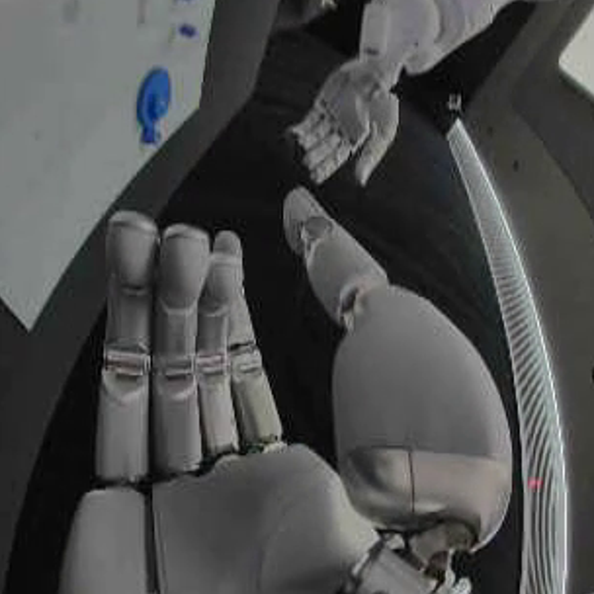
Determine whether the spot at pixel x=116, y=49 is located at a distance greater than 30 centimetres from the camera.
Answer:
No.
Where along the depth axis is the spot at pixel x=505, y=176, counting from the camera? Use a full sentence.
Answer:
The scene depth at the spot at pixel x=505, y=176 is 178.2 centimetres.
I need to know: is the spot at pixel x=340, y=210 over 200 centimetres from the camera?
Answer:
No.
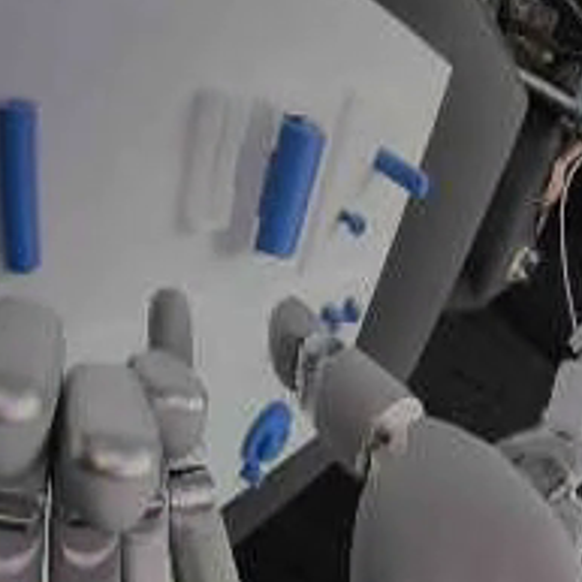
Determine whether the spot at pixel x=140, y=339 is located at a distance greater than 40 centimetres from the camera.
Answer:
No.
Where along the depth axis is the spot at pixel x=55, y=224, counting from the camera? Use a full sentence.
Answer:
The scene depth at the spot at pixel x=55, y=224 is 15.0 centimetres.
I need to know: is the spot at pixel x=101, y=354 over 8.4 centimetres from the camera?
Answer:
Yes.
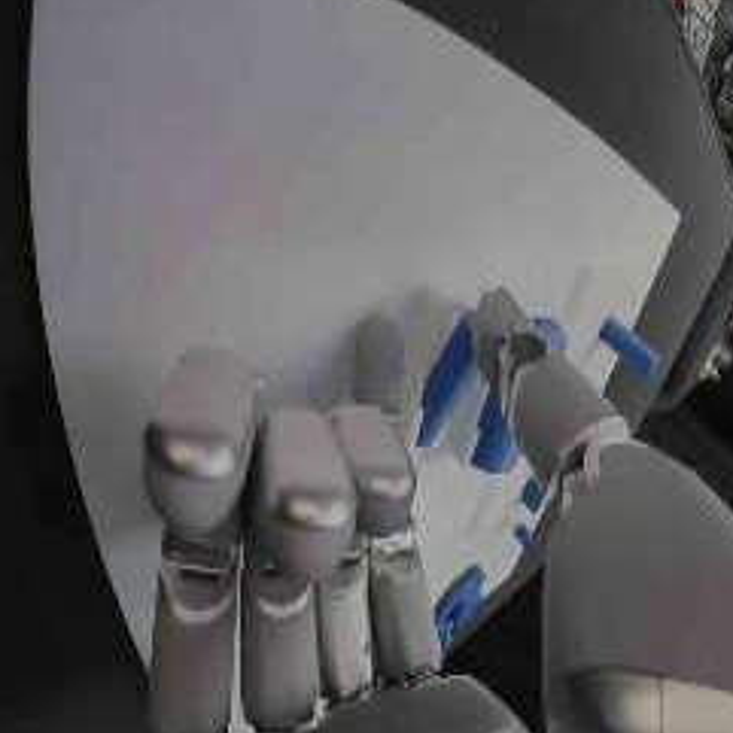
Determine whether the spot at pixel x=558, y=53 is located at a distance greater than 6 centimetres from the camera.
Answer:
Yes.
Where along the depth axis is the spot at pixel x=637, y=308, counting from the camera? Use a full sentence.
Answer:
The scene depth at the spot at pixel x=637, y=308 is 28.4 centimetres.
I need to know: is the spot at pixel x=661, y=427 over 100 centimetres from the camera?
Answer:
Yes.
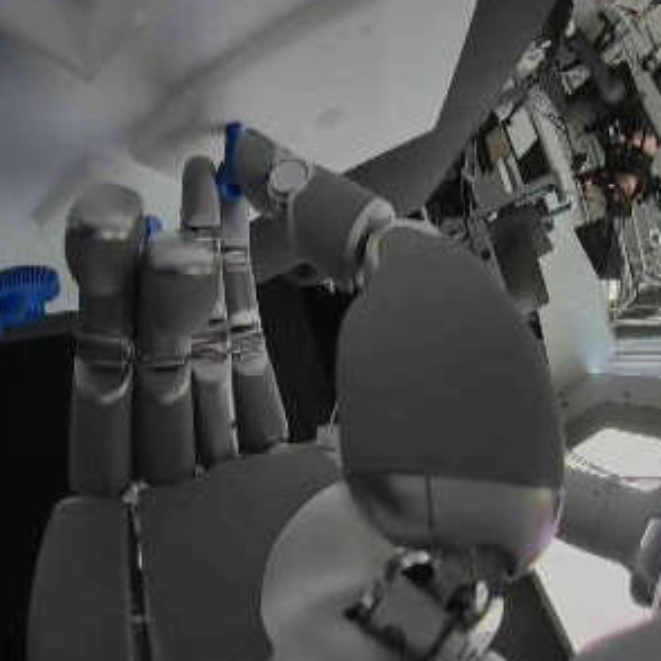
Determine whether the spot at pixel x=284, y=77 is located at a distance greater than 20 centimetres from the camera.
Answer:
No.
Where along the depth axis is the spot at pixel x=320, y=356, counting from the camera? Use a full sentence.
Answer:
The scene depth at the spot at pixel x=320, y=356 is 328.6 centimetres.
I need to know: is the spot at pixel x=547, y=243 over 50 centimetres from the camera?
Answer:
Yes.
